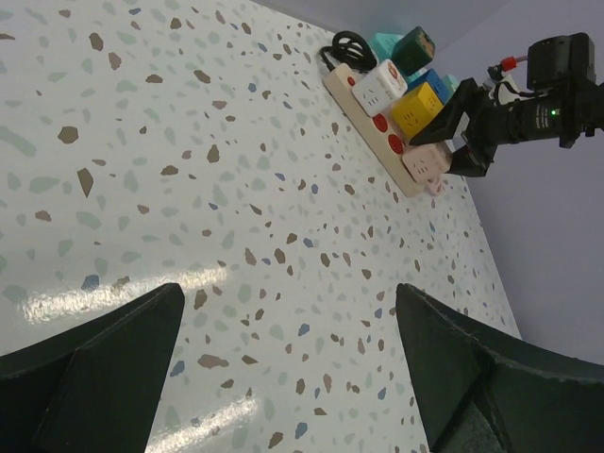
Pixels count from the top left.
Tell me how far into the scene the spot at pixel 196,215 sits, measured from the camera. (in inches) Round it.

15 in

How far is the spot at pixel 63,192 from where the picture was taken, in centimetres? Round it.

31 cm

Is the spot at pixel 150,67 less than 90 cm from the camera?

yes

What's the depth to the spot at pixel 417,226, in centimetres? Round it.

64 cm

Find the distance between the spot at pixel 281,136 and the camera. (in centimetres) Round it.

49 cm

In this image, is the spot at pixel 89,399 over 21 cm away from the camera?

no

